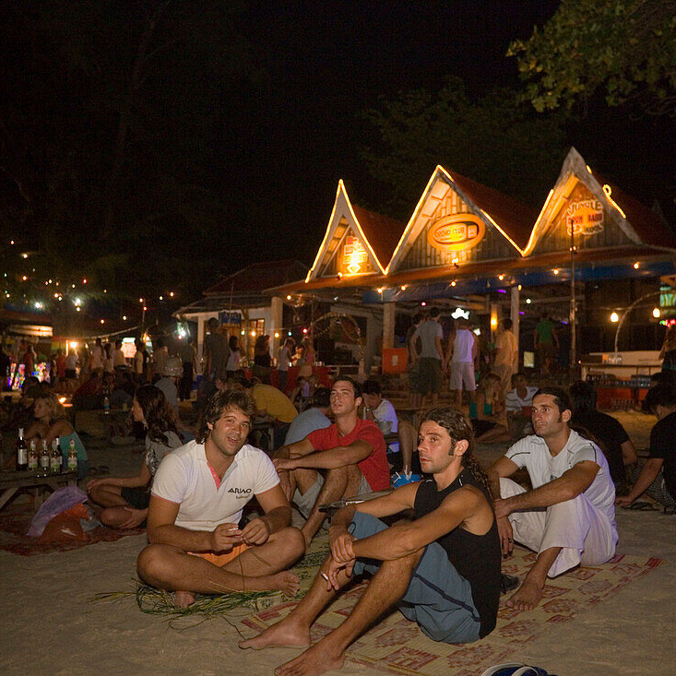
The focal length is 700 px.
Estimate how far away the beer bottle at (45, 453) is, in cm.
708.2
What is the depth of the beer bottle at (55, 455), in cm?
715.8
